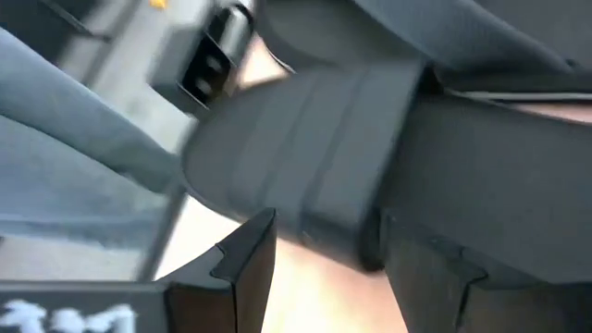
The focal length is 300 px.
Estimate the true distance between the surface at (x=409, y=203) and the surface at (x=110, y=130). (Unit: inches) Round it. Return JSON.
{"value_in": 33}
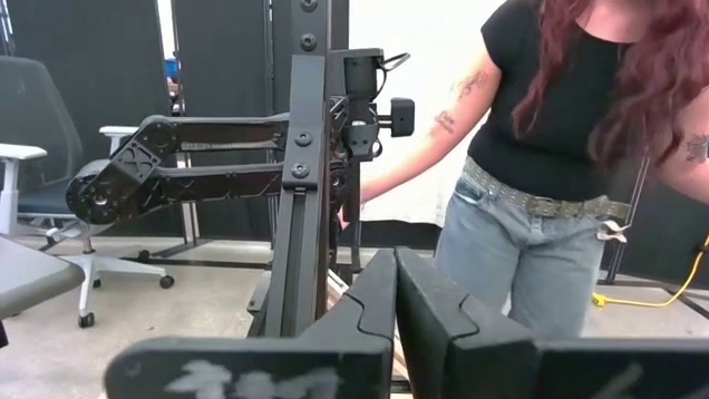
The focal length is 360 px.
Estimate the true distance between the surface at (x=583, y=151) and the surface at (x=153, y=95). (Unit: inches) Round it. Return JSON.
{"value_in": 96}
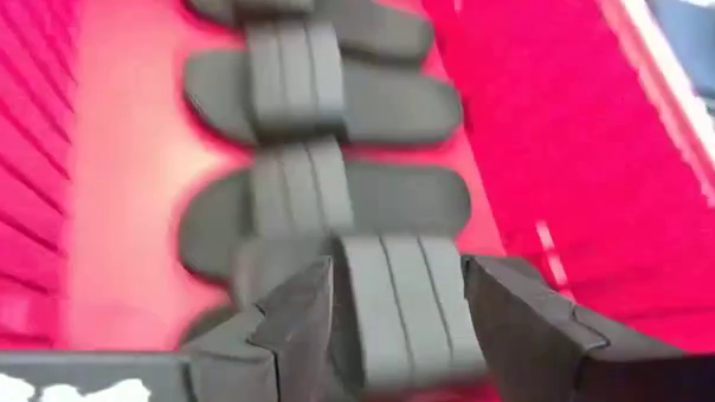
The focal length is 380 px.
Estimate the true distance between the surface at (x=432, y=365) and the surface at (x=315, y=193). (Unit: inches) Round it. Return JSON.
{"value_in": 6}
